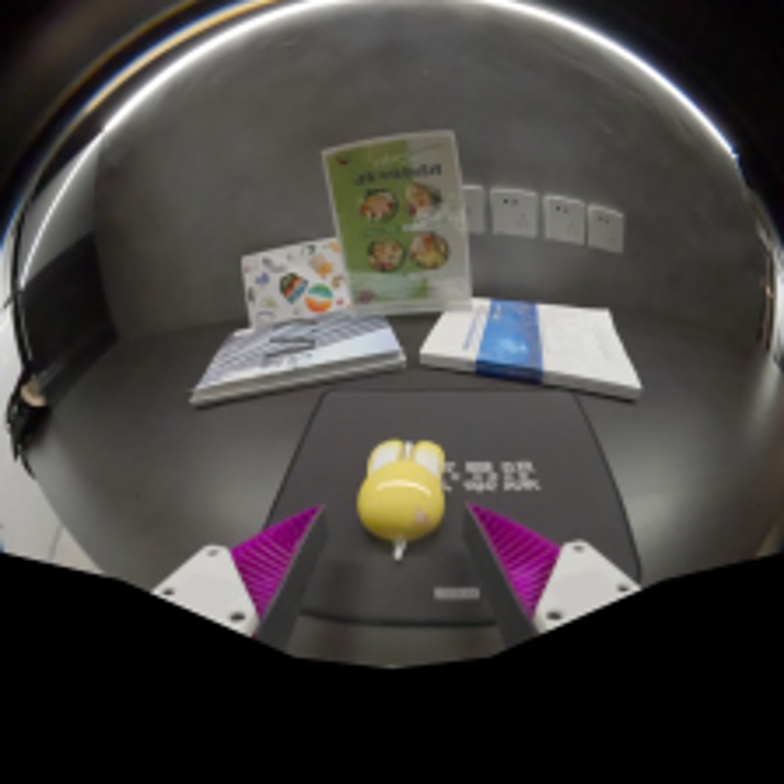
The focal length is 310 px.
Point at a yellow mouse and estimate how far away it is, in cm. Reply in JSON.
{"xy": [400, 495], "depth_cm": 18.4}
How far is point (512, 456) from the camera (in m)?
0.253
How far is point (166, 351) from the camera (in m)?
0.548
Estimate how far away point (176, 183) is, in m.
0.442
